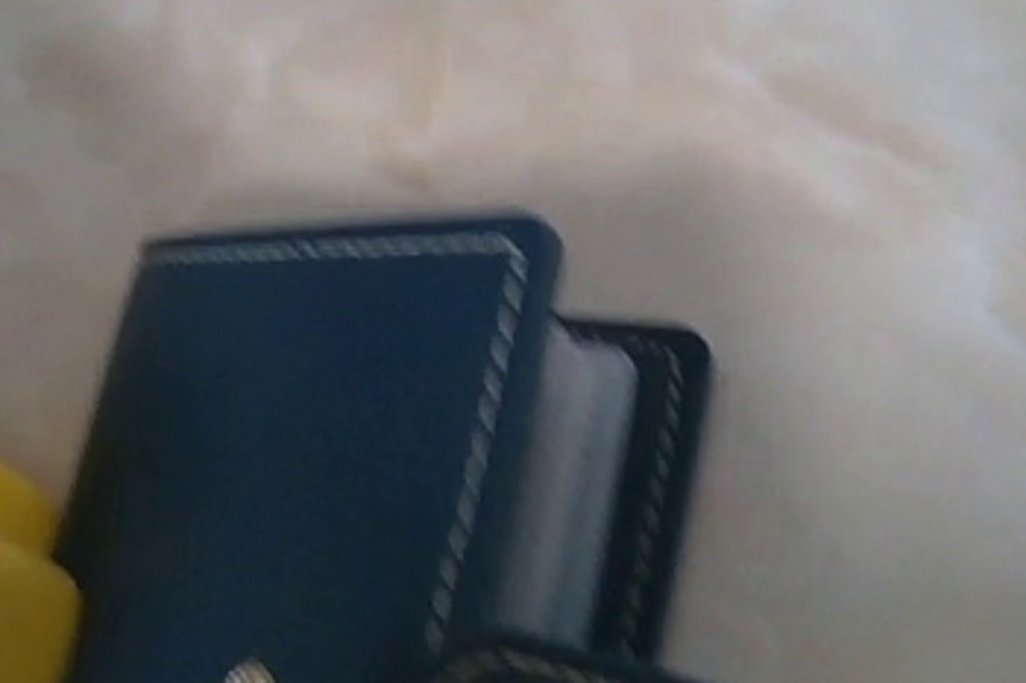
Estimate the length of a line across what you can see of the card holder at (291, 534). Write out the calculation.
Real span ≈ 6.8 cm
Opposite edges: (84, 624), (667, 608)
Span in the image = √((667 - 84)² + (624 - 608)²) = 583 px
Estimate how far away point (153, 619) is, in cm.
13.0
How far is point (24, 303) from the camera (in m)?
0.18
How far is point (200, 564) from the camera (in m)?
0.13
